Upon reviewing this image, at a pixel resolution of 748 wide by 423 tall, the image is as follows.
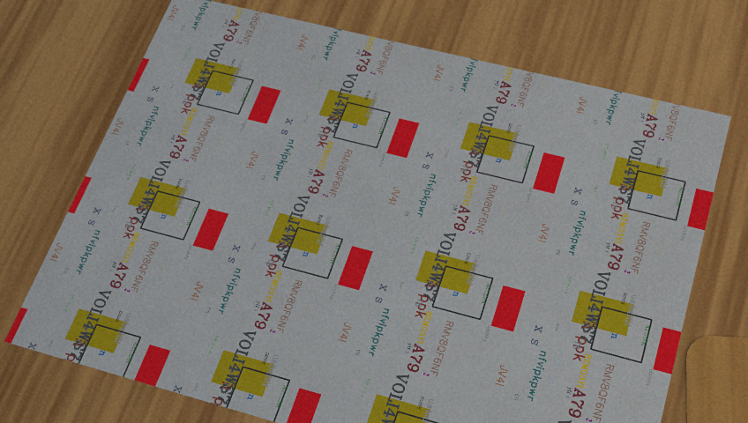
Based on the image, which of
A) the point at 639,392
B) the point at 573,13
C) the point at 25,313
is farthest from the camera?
the point at 573,13

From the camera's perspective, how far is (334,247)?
0.585 metres

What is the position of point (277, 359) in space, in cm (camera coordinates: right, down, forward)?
(-4.4, 6.8, 56.1)

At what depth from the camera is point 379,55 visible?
635 millimetres

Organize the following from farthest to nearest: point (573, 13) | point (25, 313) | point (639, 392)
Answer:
point (573, 13)
point (25, 313)
point (639, 392)

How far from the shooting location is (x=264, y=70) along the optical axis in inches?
25.04

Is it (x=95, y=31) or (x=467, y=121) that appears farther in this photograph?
(x=95, y=31)

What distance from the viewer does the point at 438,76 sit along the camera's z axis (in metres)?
0.626

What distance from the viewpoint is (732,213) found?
0.577m

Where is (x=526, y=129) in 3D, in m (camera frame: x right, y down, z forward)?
(0.075, -0.040, 0.607)

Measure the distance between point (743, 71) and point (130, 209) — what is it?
31.0 cm

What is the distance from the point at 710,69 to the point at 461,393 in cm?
21.1

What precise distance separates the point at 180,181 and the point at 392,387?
15.1 centimetres

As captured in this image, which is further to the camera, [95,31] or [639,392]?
[95,31]

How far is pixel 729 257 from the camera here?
0.567 metres

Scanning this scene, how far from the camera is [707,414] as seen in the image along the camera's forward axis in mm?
532

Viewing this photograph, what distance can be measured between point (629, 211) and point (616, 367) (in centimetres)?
7.9

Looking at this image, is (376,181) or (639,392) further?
(376,181)

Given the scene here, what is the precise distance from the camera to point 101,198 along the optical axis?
1.994 ft

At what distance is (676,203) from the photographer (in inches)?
22.90

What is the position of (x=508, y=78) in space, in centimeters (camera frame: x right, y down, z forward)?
(6.8, -6.7, 62.2)

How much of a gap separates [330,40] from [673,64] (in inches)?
6.89
